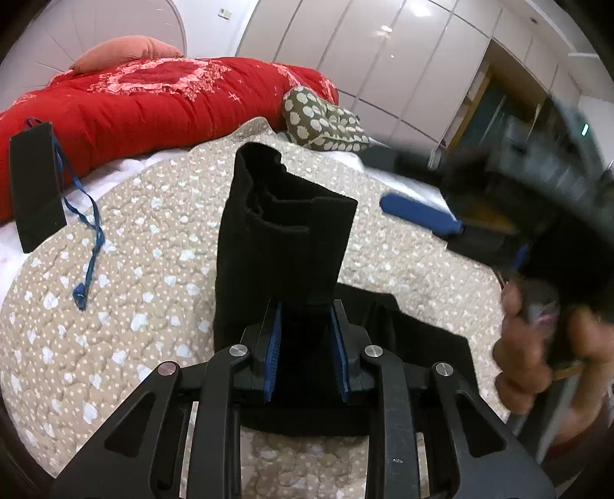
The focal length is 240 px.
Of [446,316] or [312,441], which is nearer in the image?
[312,441]

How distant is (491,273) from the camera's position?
0.497 metres

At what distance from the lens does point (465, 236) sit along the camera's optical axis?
0.136 meters

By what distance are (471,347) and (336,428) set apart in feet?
0.875

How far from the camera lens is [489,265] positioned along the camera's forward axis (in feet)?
0.447

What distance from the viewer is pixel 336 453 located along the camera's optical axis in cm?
13.4

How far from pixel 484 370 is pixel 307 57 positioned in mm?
2324

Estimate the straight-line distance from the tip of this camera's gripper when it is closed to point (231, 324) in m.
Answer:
0.044

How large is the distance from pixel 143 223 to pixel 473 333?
0.505 metres

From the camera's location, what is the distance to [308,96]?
1.991 feet

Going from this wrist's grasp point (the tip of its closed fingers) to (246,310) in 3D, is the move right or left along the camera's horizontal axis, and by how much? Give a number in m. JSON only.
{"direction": "left", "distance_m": 0.031}

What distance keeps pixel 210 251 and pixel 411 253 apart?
346 millimetres

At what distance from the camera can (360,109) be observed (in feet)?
5.824

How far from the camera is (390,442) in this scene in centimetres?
4.0

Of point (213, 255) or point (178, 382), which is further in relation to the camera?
point (213, 255)

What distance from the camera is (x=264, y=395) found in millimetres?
65

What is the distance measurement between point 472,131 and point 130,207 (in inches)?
131.97

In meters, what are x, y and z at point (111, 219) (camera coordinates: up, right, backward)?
(0.039, -0.230, -0.213)

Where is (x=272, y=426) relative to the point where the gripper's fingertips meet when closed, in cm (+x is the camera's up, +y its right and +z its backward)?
(-8.9, -2.2, -0.3)

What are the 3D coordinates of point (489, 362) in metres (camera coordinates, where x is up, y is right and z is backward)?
(-0.178, 0.297, -0.260)

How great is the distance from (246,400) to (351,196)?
0.451 m

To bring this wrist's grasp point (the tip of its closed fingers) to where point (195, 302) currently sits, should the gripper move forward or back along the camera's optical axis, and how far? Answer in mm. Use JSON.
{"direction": "forward", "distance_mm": 65}

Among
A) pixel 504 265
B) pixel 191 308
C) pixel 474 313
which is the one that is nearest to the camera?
pixel 504 265

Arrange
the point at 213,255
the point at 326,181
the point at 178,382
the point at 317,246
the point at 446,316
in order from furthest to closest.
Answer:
the point at 326,181 > the point at 446,316 > the point at 213,255 > the point at 317,246 > the point at 178,382

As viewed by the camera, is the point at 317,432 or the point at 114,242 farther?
the point at 114,242

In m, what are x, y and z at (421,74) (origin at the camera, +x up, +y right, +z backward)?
(1.526, 1.010, -1.422)

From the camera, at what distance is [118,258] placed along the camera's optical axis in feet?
0.620
